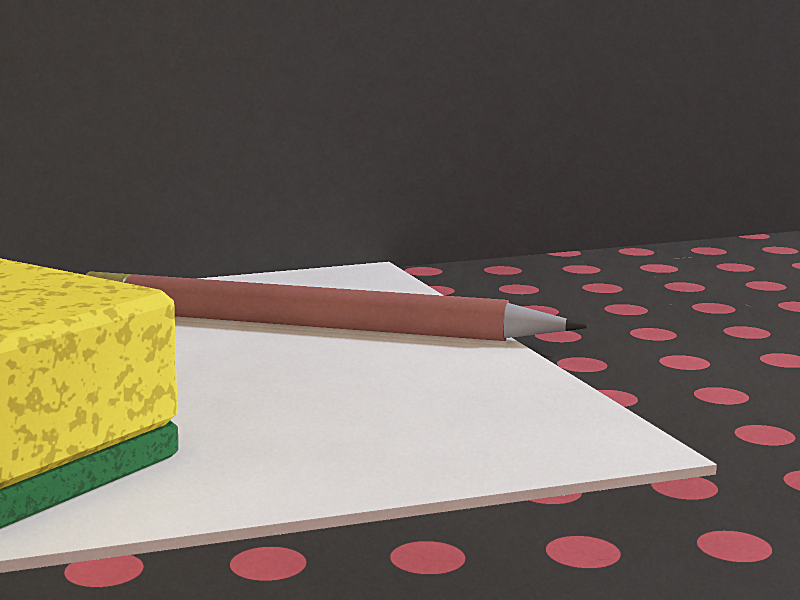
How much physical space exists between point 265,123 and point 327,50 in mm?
28

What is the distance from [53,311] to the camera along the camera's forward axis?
8.32 inches

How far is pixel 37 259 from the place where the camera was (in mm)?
346

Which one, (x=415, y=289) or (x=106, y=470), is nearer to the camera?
(x=106, y=470)

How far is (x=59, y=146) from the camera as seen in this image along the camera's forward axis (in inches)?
13.47

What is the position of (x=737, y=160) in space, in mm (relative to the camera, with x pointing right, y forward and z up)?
(115, 439, 48)

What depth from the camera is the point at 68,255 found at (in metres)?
0.350

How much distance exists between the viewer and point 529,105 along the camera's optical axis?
15.74 inches

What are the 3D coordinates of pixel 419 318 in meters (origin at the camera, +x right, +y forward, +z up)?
(0.005, 0.307, -0.004)

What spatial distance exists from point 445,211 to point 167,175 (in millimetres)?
88

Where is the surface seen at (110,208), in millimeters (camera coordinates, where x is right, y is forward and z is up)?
(-79, 352, 25)

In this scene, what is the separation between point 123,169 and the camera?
1.151 ft

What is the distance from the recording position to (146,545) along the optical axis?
0.198 m

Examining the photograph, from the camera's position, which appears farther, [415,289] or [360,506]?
[415,289]

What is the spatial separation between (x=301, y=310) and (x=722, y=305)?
0.389ft

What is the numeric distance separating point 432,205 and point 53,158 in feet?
0.375

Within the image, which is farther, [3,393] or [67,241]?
[67,241]

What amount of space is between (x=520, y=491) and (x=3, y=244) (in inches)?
7.16

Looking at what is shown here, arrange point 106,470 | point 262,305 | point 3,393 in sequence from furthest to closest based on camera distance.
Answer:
point 262,305 > point 106,470 > point 3,393

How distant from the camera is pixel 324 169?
376 mm

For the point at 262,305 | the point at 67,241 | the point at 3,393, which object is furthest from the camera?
the point at 67,241

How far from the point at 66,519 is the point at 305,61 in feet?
0.632

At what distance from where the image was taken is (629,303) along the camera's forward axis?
35.3cm
